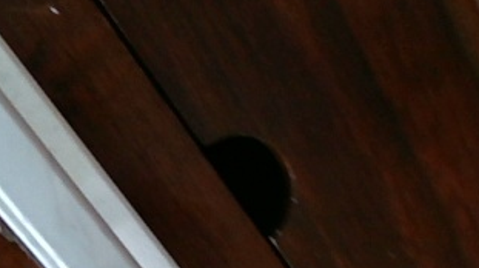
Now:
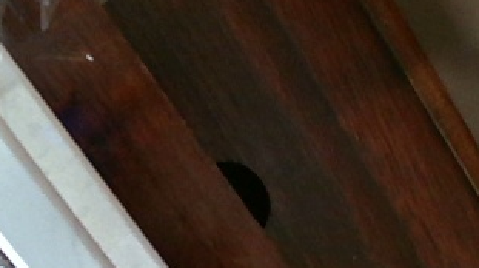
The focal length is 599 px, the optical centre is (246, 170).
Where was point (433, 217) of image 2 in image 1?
[478, 203]
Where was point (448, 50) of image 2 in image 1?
out of view
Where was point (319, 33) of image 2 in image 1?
out of view
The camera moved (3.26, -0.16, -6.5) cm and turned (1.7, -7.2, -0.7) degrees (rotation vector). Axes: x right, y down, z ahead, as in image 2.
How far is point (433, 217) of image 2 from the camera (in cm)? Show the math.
In image 1: (478, 203)
Lens distortion: small
With the camera's turn undone = (478, 203) rotated by (-1.7, 7.2, 0.7) degrees = (570, 227)
Disparity in x = 570 − 433 = 137 px
Pixels from centre = 570 − 246 = 324 px
Depth = (focal length × move right − pixels from centre × move ahead) ÷ disparity = (599 × 3.26 − 324 × (-6.5)) ÷ 137 = (1952.74 − (-2106)) ÷ 137 = 4058.74 ÷ 137 = 29.6 cm
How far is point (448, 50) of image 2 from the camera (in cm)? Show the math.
In image 1: out of view, so can't triangulate
Estimated depth ≈ 27.1 cm
